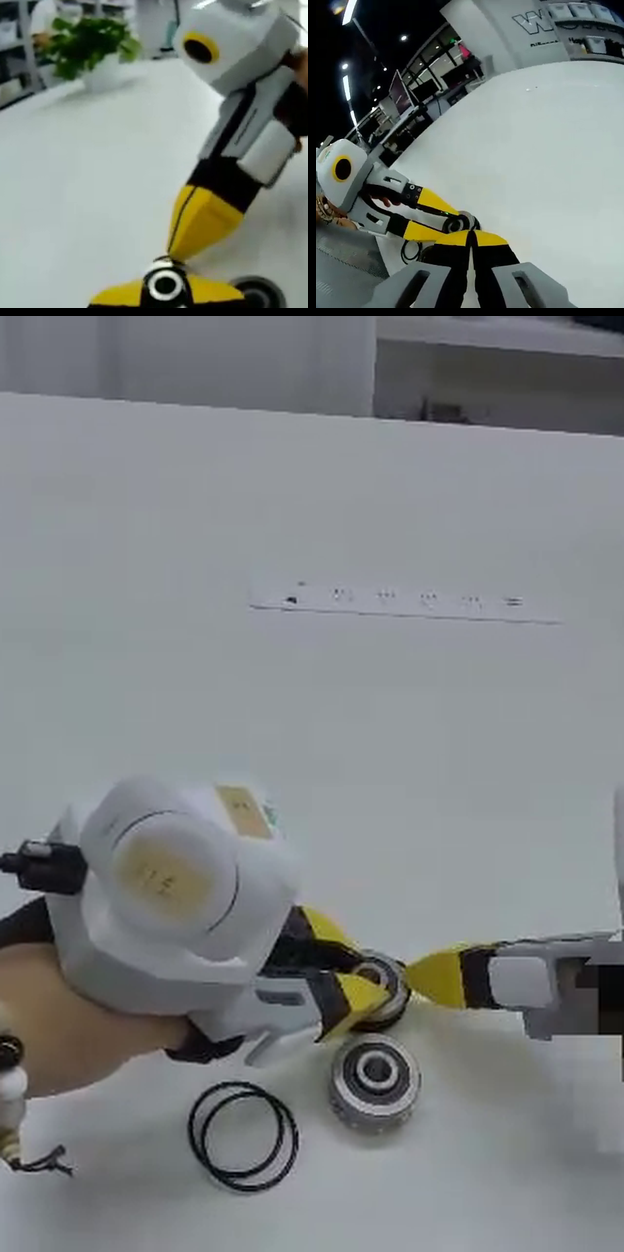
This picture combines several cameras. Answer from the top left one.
At what distance from the camera does the surface at (58, 75) appear (centimeters)? Digits only.
Answer:
72.6
closer one? the metal wheel at (166, 288) / the surface at (175, 78)
Answer:
metal wheel at (166, 288)
Which one is more in the foreground, the surface at (1, 274) or the surface at (238, 213)?
Answer:
surface at (238, 213)
